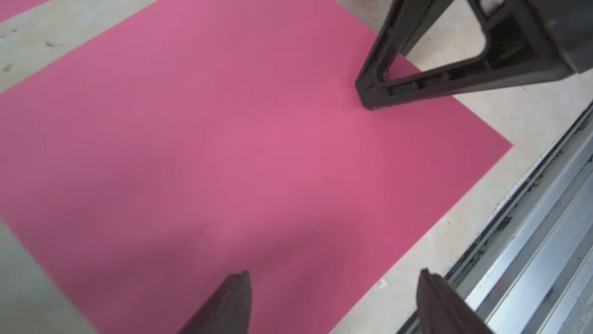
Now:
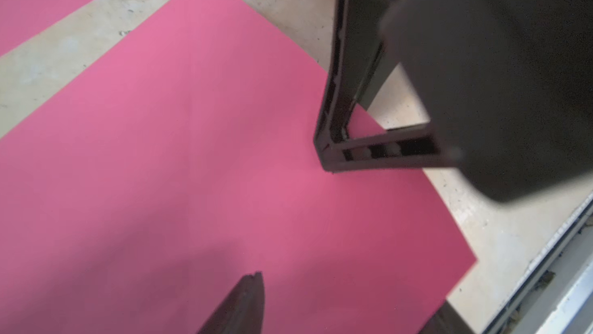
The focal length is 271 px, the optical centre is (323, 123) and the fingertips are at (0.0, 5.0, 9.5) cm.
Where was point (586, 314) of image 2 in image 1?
[531, 246]
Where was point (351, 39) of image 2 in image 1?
out of view
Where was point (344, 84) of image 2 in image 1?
[397, 33]
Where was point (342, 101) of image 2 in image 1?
[391, 48]
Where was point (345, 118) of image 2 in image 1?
[389, 63]
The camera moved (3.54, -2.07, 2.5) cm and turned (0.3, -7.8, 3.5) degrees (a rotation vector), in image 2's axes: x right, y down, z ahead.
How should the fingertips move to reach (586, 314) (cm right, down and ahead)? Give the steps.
Match in image 1: (531, 246)
Lens distortion: small
Corrected for the turn = (531, 246) rotated by (-0.3, 7.8, -3.5) degrees = (606, 248)
Disparity in y = 248 - 314 = -66 px
Pixels from centre = 248 - 123 = 125 px
Depth = (focal length * move down - pixels from centre * move ahead) / disparity = (271 * (-2.07) - 125 * 2.5) / (-66) = (-560.97 - 312.5) / (-66) = -873.47 / (-66) = 13.2 cm
Right of the camera ≈ 12.9 cm
Down from the camera ≈ 8.7 cm
From the fingertips = (right, down, depth) - fingertips = (12.9, 8.7, 13.2) - (0.0, 5.0, 9.5) = (12.9, 3.7, 3.7) cm
Is that point where the fingertips would close? no
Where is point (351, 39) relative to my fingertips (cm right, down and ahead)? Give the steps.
Match in image 1: out of view, so can't triangulate
Estimated depth ≈ 7.7 cm
Right of the camera ≈ 0.8 cm
Down from the camera ≈ -2.2 cm
From the fingertips = (right, down, depth) - fingertips = (0.8, -2.2, 7.7) - (0.0, 5.0, 9.5) = (0.8, -7.2, -1.8) cm
Is that point where the fingertips would close? no
